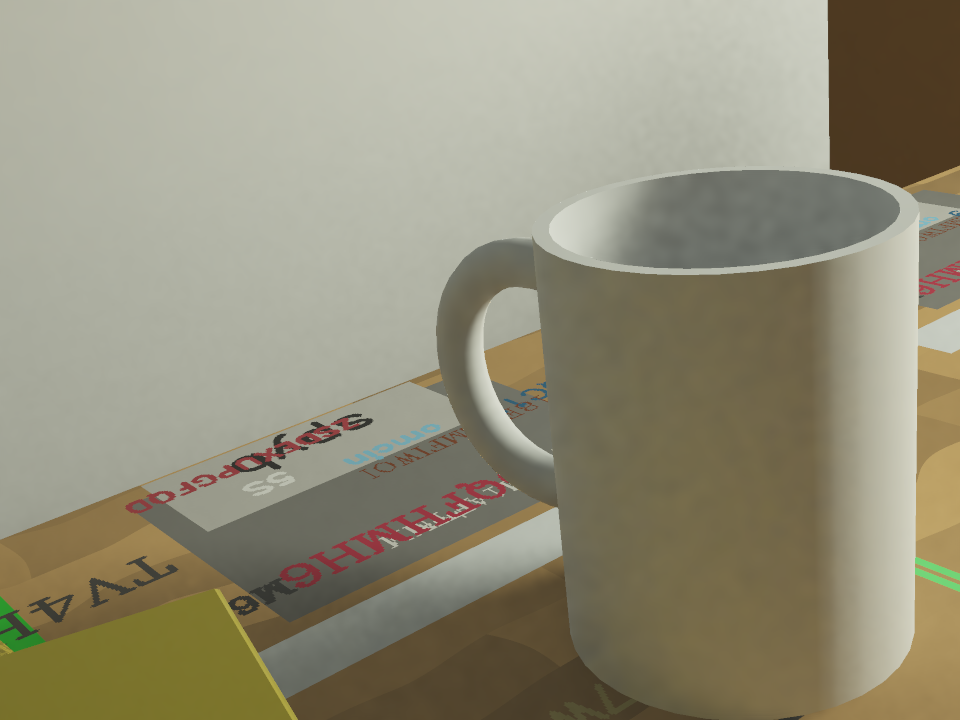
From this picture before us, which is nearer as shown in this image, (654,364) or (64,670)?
(64,670)

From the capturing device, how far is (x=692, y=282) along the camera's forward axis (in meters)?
0.206

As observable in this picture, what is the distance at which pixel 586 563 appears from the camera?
242 millimetres

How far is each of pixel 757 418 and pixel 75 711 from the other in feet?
0.382

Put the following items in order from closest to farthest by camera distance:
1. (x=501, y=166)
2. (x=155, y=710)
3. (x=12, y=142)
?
(x=155, y=710)
(x=12, y=142)
(x=501, y=166)

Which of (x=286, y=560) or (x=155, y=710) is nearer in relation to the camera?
(x=155, y=710)

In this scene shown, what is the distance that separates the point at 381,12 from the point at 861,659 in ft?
1.372

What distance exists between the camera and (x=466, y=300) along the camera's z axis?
275 millimetres

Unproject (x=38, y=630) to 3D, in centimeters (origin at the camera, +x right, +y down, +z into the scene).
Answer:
(-9.4, 5.8, 28.7)

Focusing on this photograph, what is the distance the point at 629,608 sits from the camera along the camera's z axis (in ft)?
0.772

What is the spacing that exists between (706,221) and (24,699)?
0.548 feet

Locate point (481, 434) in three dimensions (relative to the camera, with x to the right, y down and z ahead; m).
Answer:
(0.000, 0.016, 0.285)

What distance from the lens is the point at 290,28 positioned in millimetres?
558

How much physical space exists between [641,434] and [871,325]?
4.0cm

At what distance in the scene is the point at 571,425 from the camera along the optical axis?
0.233 metres

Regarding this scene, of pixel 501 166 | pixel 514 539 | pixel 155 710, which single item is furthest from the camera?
pixel 501 166

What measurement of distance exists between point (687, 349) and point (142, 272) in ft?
1.222

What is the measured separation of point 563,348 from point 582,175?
0.461 metres

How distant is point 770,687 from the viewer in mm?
231

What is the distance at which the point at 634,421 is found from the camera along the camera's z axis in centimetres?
21.9

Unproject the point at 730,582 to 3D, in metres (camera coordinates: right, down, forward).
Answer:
(0.042, 0.037, 0.224)

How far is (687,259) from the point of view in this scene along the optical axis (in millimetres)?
268
